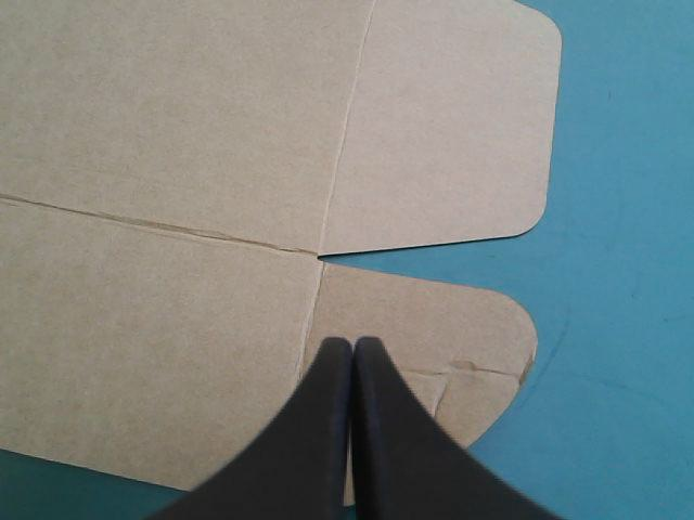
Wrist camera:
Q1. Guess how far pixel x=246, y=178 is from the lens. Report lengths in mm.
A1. 251 mm

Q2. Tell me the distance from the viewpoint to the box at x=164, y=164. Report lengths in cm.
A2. 25.3 cm

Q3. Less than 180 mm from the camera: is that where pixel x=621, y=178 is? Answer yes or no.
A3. No

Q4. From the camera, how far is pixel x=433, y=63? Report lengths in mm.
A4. 275 mm

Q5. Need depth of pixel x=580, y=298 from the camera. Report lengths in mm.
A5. 231 mm

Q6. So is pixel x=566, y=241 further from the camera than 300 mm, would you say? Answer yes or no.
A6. No

